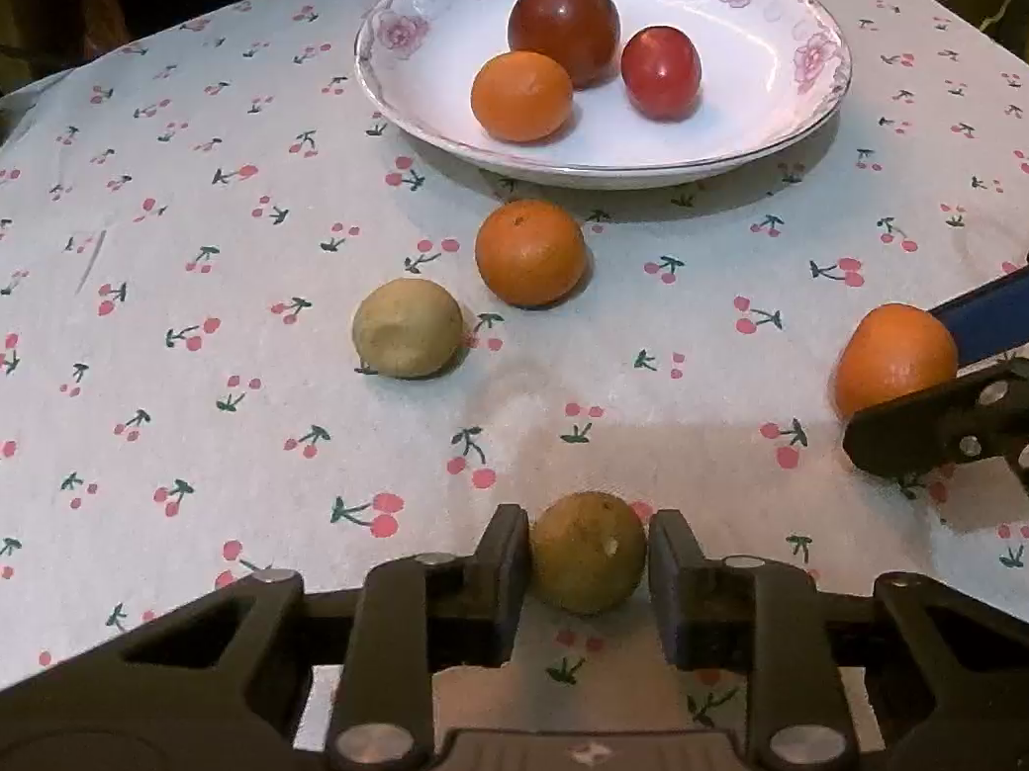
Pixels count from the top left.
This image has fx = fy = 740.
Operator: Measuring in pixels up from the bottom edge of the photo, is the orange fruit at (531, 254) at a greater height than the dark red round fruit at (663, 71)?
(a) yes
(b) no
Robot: (b) no
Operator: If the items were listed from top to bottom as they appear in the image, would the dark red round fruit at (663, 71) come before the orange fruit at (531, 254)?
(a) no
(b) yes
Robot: (b) yes
